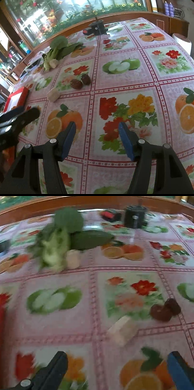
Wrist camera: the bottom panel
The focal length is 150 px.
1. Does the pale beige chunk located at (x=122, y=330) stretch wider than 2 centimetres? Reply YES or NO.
YES.
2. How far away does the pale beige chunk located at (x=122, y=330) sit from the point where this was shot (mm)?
155
